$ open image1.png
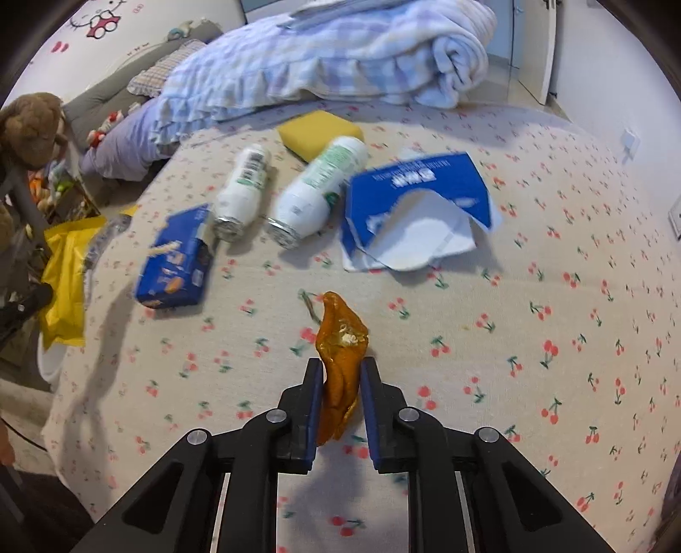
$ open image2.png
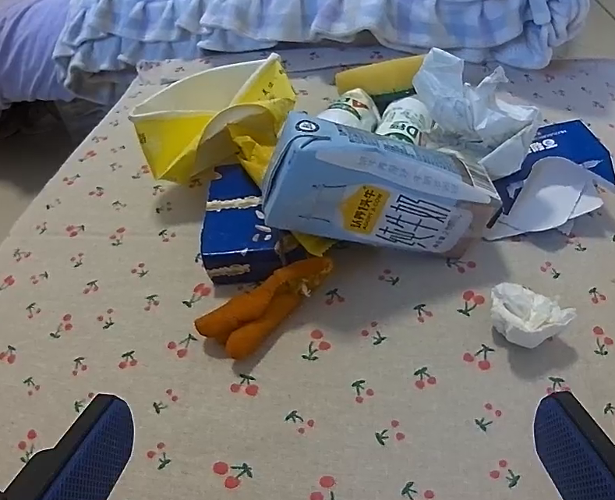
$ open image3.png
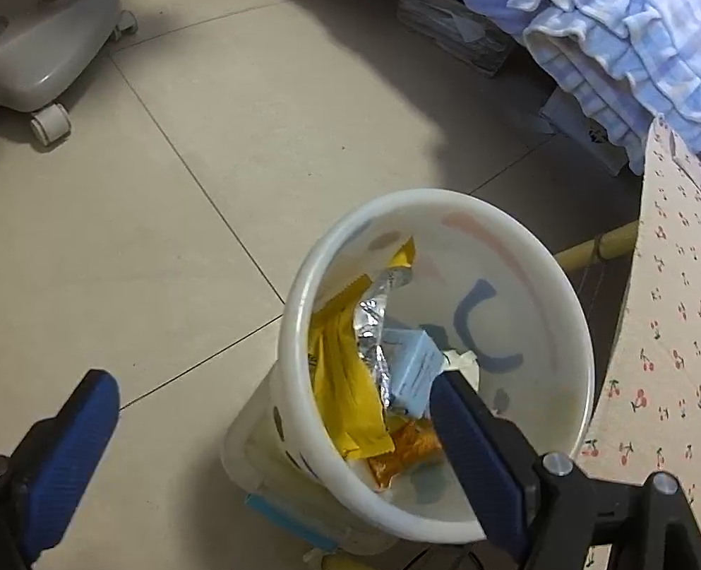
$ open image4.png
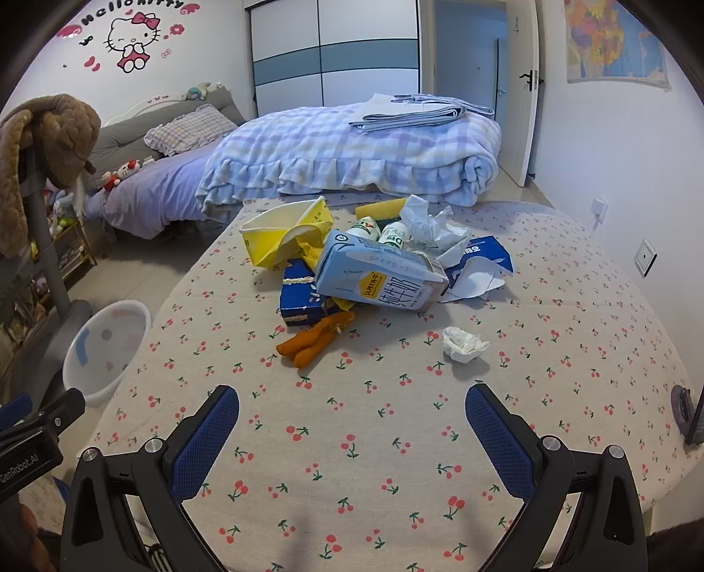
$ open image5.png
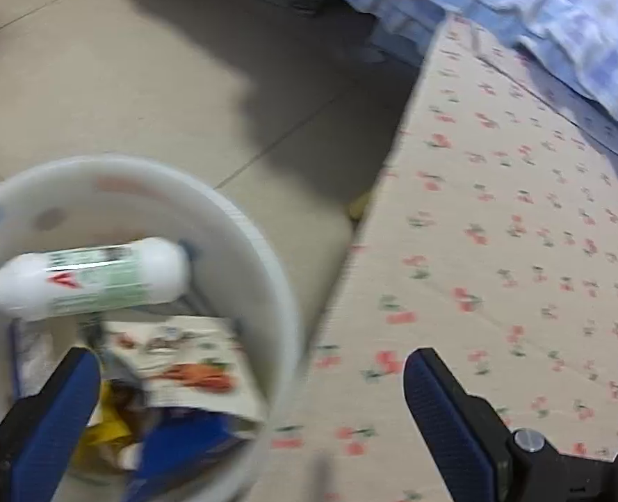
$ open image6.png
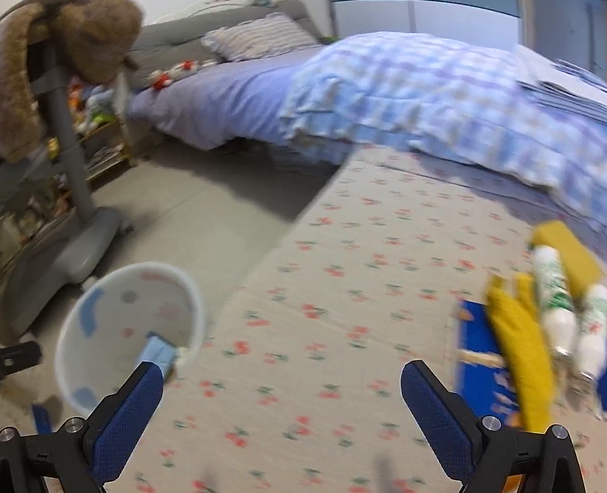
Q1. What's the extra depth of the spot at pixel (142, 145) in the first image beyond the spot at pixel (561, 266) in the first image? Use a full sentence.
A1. Measured from the camera, the spot at pixel (142, 145) in the first image sits behind the spot at pixel (561, 266) in the first image by 42.9cm.

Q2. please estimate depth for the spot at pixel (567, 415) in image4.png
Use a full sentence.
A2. In camera coordinates, the spot at pixel (567, 415) in image4.png has a depth of 17.6cm.

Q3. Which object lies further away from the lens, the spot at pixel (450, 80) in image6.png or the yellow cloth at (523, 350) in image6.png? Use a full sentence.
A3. Of the spot at pixel (450, 80) in image6.png and the yellow cloth at (523, 350) in image6.png, the one farther from the camera is the spot at pixel (450, 80) in image6.png.

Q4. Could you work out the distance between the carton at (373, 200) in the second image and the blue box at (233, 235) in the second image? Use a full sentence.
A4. Between the carton at (373, 200) in the second image and the blue box at (233, 235) in the second image, the distance is 8.2cm.

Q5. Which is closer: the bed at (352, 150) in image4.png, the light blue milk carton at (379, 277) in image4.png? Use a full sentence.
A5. Of the two, the bed at (352, 150) in image4.png and the light blue milk carton at (379, 277) in image4.png, the one nearest the camera is the light blue milk carton.

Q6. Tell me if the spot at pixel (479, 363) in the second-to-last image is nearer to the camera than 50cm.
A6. yes

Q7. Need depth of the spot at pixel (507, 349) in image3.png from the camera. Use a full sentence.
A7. The z-distance from the camera to the spot at pixel (507, 349) in image3.png is 30.1cm.

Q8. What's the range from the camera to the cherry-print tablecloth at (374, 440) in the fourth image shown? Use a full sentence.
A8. In camera coordinates, the cherry-print tablecloth at (374, 440) in the fourth image shown has a depth of 18.4cm.

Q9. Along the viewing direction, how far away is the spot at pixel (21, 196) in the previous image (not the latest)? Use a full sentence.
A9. In camera coordinates, the spot at pixel (21, 196) in the previous image (not the latest) has a depth of 18.1cm.

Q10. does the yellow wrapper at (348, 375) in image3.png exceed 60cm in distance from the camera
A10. no

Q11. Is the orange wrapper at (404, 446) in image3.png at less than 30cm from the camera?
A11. yes

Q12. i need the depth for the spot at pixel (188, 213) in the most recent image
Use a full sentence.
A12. The photo places the spot at pixel (188, 213) in the most recent image at a depth of 92.0cm.

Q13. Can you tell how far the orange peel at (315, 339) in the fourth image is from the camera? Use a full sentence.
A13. The distance between the camera and the orange peel at (315, 339) in the fourth image comes out to 23.5cm.

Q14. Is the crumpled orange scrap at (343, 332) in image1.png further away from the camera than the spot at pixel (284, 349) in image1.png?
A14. no

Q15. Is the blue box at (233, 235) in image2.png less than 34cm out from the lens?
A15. yes

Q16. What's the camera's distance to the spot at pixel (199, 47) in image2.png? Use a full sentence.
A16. The estimated depth of the spot at pixel (199, 47) in image2.png from the camera is 50.3cm.

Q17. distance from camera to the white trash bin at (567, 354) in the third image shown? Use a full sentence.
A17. The white trash bin at (567, 354) in the third image shown is at a depth of 24.3cm.

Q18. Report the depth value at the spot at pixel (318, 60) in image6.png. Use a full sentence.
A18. The spot at pixel (318, 60) in image6.png lies at roughly 46.2cm from the camera.

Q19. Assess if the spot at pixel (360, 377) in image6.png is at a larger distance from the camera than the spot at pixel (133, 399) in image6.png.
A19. yes

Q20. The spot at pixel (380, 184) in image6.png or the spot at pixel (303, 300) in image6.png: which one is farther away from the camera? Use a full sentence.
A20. Given the spot at pixel (380, 184) in image6.png and the spot at pixel (303, 300) in image6.png, the farther one from the lens is the spot at pixel (380, 184) in image6.png.

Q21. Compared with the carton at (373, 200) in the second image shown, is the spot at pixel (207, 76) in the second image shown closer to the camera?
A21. no

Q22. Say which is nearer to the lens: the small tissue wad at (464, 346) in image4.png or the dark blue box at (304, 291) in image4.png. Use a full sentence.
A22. Depth-wise, of the small tissue wad at (464, 346) in image4.png and the dark blue box at (304, 291) in image4.png, the nearer is the small tissue wad.

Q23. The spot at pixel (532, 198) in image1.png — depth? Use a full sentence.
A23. The spot at pixel (532, 198) in image1.png appears at a camera distance of 17.9cm.

